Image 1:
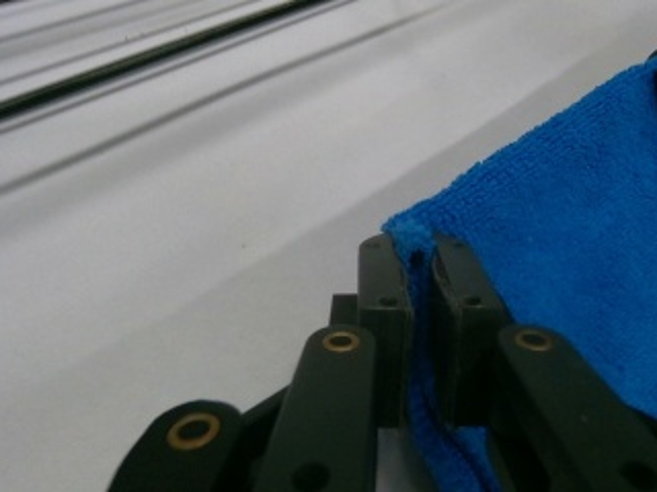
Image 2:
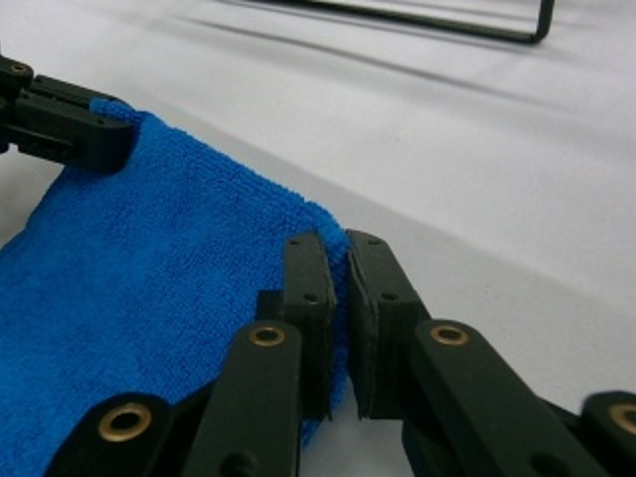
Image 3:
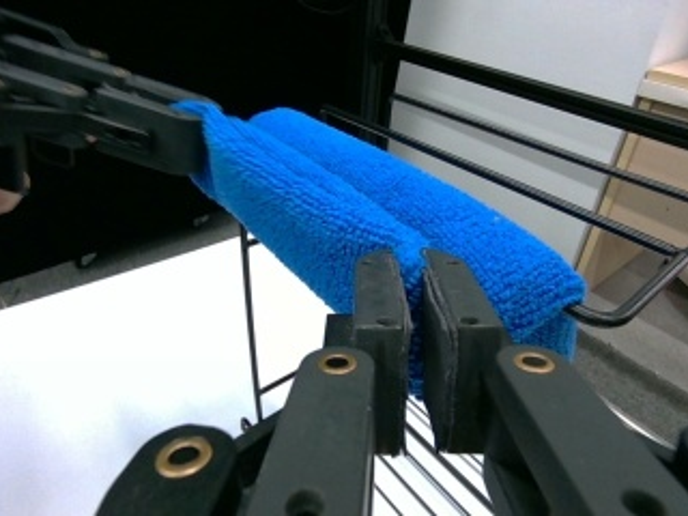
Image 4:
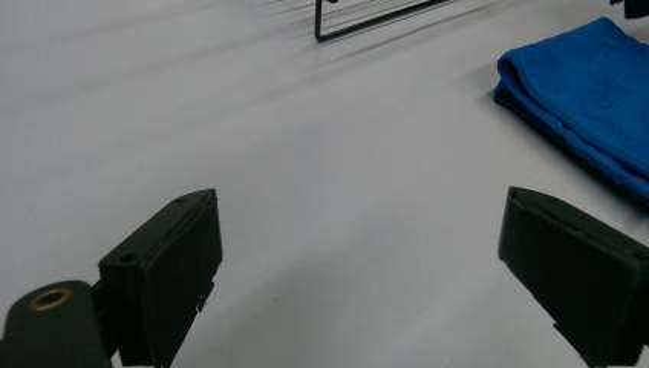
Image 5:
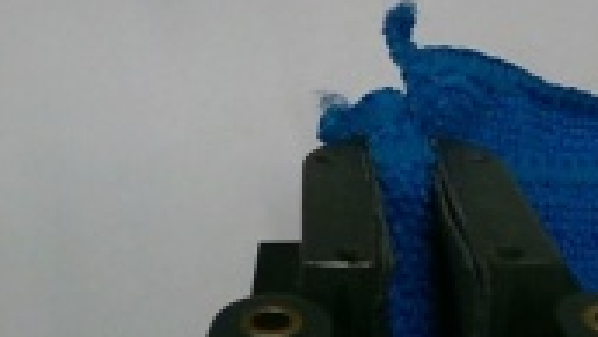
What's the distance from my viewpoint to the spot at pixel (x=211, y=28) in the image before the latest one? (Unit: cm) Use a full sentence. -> The spot at pixel (x=211, y=28) in the image before the latest one is at a depth of 24.5 cm.
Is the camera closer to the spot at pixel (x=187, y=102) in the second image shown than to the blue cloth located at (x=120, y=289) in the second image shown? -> nope
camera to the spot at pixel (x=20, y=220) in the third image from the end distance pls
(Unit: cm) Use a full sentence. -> Relative to the camera, the spot at pixel (x=20, y=220) in the third image from the end sits at a depth of 130.2 cm.
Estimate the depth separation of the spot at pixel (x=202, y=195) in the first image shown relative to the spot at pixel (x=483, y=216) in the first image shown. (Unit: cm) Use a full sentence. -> The depth gap between the spot at pixel (x=483, y=216) in the first image shown and the farther spot at pixel (x=202, y=195) in the first image shown is 2.8 cm.
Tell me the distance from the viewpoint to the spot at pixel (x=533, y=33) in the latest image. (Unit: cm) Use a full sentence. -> The camera depth at the spot at pixel (x=533, y=33) in the latest image is 17.9 cm.
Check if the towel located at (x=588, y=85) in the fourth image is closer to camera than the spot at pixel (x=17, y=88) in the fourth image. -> nope
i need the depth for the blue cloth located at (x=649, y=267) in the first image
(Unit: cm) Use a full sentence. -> The blue cloth located at (x=649, y=267) in the first image is at a depth of 12.5 cm.
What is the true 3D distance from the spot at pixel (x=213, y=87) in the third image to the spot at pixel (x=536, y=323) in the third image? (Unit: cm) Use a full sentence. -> The distance of the spot at pixel (x=213, y=87) in the third image from the spot at pixel (x=536, y=323) in the third image is about 144.0 cm.
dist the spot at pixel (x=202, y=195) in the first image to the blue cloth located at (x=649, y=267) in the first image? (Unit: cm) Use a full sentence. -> The direct distance between the spot at pixel (x=202, y=195) in the first image and the blue cloth located at (x=649, y=267) in the first image works out to 13.6 cm.
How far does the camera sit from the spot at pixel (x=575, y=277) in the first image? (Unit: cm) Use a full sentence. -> Measured from the camera, the spot at pixel (x=575, y=277) in the first image is 11.8 cm away.
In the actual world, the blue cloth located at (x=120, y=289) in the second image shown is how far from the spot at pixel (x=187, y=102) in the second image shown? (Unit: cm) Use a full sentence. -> Measured point to point, the blue cloth located at (x=120, y=289) in the second image shown and the spot at pixel (x=187, y=102) in the second image shown are 10.8 cm apart.
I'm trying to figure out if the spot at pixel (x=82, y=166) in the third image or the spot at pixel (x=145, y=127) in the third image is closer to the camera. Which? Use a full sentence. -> Between the spot at pixel (x=145, y=127) in the third image and the spot at pixel (x=82, y=166) in the third image, the nearer to the camera turns out to be the spot at pixel (x=145, y=127) in the third image.
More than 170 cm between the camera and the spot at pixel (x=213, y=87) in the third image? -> nope
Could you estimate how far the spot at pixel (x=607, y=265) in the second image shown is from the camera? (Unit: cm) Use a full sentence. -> In camera coordinates, the spot at pixel (x=607, y=265) in the second image shown has a depth of 12.1 cm.
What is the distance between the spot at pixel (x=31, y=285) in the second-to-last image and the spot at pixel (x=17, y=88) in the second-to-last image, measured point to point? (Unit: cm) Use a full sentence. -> The distance from the spot at pixel (x=31, y=285) in the second-to-last image to the spot at pixel (x=17, y=88) in the second-to-last image is 13.1 cm.
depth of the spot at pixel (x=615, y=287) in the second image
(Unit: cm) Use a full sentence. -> The spot at pixel (x=615, y=287) in the second image has a depth from the camera of 11.8 cm.
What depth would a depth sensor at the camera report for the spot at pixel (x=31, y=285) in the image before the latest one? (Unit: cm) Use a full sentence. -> In camera coordinates, the spot at pixel (x=31, y=285) in the image before the latest one has a depth of 12.6 cm.
